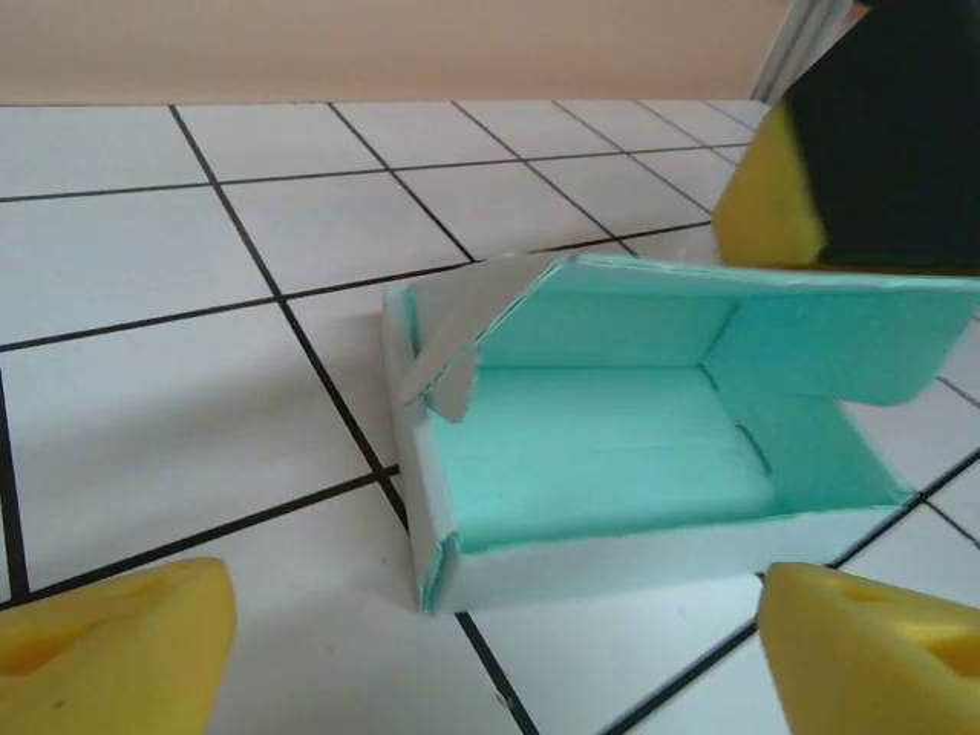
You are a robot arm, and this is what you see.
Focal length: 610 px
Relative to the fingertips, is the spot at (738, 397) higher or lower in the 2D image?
Higher

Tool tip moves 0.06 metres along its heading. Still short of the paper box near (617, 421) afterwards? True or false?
True

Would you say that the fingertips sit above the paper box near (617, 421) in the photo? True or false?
False

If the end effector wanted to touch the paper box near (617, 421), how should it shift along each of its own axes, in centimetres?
Right by 5.0 centimetres; down by 5.4 centimetres; forward by 14.0 centimetres

